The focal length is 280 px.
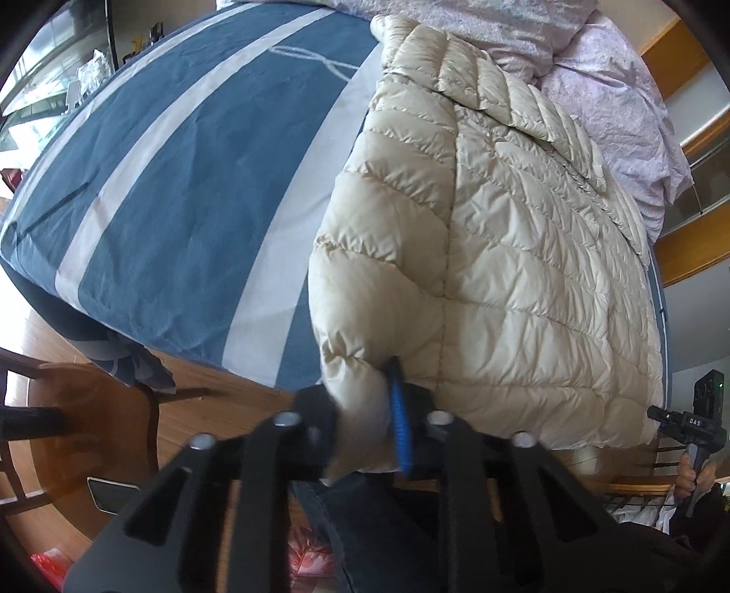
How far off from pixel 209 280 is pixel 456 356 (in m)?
0.13

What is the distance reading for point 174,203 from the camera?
0.430 feet

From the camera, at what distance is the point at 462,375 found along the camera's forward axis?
0.14m

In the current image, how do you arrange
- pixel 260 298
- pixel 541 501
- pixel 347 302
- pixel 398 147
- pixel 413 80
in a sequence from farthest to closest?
pixel 413 80 → pixel 398 147 → pixel 260 298 → pixel 347 302 → pixel 541 501

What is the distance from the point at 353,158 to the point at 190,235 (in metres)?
0.10

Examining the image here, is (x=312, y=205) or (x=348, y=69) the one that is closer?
(x=312, y=205)

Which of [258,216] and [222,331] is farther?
[258,216]

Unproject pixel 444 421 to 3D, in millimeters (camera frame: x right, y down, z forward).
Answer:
(24, 37, 76)

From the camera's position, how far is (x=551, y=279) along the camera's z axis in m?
0.17

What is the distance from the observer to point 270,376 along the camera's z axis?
124mm

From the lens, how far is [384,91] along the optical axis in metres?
0.19

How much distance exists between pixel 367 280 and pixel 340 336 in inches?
1.17

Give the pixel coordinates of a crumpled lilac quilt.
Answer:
[616,114]

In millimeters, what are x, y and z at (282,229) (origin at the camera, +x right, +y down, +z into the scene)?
(-45, -38, 147)

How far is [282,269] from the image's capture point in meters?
0.14

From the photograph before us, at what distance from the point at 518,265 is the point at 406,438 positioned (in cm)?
13.9

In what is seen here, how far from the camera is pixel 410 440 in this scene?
72mm

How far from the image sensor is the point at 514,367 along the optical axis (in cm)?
13.7
